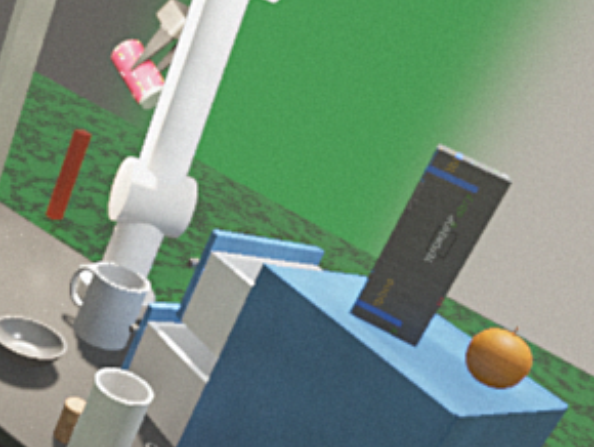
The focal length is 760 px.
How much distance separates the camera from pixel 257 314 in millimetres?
825

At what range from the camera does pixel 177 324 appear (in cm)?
100.7

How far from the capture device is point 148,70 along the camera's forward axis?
4.884 ft

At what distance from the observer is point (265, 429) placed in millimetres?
794

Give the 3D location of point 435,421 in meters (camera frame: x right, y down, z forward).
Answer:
(0.119, 0.173, 0.670)

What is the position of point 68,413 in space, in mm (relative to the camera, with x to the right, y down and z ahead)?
(-257, 213, 818)

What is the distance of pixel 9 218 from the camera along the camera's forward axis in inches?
55.05

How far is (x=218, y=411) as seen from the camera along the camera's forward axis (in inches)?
33.22

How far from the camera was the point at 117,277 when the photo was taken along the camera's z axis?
114.4cm

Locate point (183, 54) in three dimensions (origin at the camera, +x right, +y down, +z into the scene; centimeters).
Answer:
(-17.4, -25.4, 117.3)

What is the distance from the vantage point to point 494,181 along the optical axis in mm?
751

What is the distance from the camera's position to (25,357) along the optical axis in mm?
911
